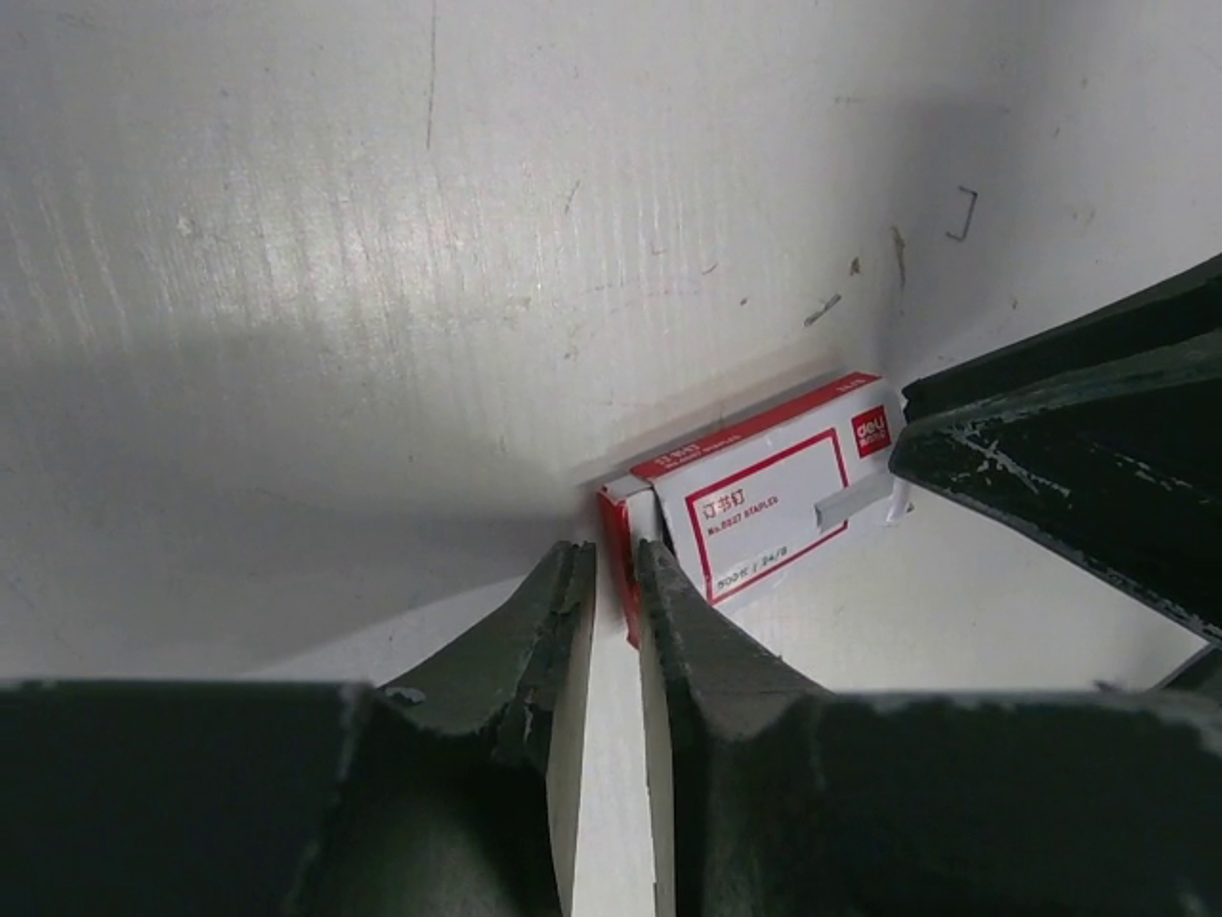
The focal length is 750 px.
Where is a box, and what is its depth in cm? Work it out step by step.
Location: (753, 497)
Edges: (725, 428), (786, 571)
Span in the image = sqrt((786 - 725)^2 + (571 - 428)^2) = 155 px
Actual span ≈ 3.5 cm
Depth = focal length * actual span / span in the image = 750 * 3.5 / 155 = 16.9 cm
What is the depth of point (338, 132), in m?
0.111
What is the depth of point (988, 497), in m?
0.160
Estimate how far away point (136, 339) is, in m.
0.104
